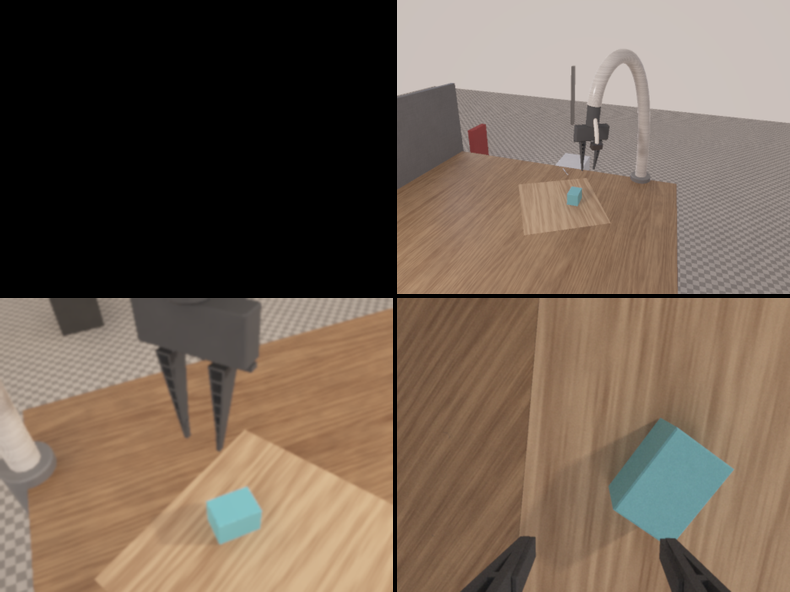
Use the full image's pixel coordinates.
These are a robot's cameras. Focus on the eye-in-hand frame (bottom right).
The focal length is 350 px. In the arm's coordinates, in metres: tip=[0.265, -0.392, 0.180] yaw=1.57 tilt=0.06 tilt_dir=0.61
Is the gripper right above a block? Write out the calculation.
Block: pixel (666, 482)
Spot straight below the gripper: (591, 456)
Error right in the picture ≈ 0.043 m
Error up in the picture ≈ -0.004 m
Picture right, in the arm's axes = (cos(yaw), sin(yaw)) = (cos(1.57), sin(1.57)) = (0.001, 1.000)
Picture up, in the arm's axes = (-sin(yaw), cos(yaw)) = (-1.000, 0.001)
Move = error right × picture right + error up × picture up = 0.043 × (0.001, 1.000) + (-0.004) × (-1.000, 0.001) = (0.004, 0.043) m
Goal = tip + move = (0.265, -0.392) + (0.004, 0.043) = (0.269, -0.349) m
Distance to move = √(0.004² + 0.043²) = 0.043 m
Lined up (within 0.02 m)? 0.043 ≥ 0.02, so no
